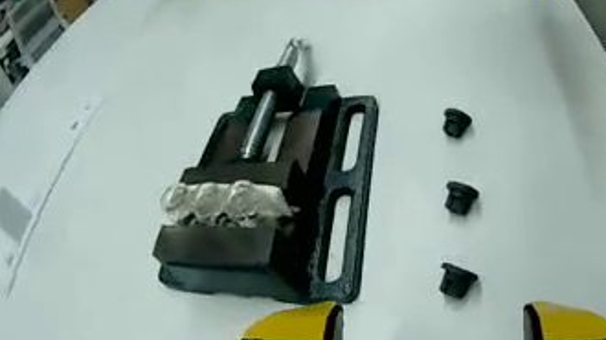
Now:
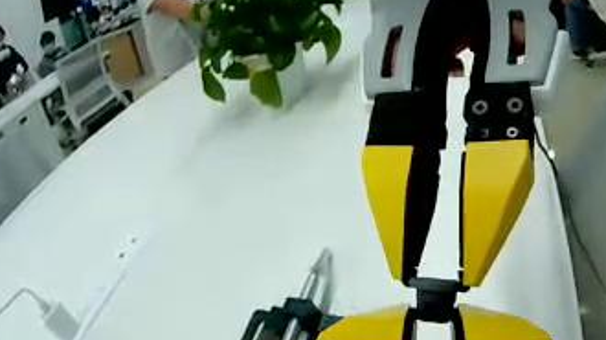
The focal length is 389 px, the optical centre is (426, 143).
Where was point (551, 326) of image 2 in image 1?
[586, 78]
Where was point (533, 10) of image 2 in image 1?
moved
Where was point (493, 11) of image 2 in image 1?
moved
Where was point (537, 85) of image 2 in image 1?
moved
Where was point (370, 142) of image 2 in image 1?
moved
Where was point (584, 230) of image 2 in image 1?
[595, 0]
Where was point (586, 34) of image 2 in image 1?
out of view
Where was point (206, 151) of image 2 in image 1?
[163, 11]
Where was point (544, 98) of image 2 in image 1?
moved
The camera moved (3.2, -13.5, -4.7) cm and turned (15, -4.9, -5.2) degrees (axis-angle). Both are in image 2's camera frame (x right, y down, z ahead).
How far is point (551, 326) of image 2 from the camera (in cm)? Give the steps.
Match in image 1: (586, 78)
Lens distortion: too large to triangulate
Estimated depth ≈ 31.8 cm
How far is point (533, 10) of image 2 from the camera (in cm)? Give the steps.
Match in image 1: it moved, so can't triangulate
Estimated depth ≈ 14.0 cm
